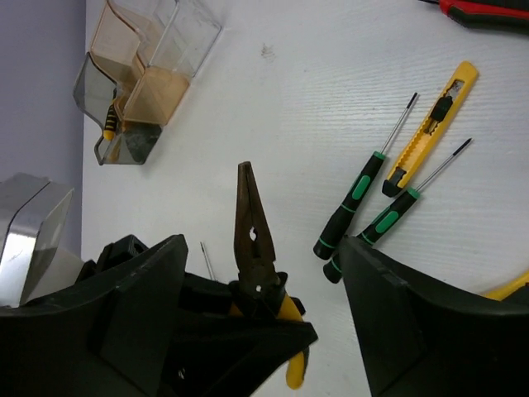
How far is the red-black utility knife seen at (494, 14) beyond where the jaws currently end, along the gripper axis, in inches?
around 5.0 inches
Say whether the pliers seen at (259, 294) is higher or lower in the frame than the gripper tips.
lower
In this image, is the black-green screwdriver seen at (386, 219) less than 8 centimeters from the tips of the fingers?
no
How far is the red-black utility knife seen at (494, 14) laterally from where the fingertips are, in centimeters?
13.7 centimeters right
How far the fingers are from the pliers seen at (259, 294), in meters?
around 0.034 meters
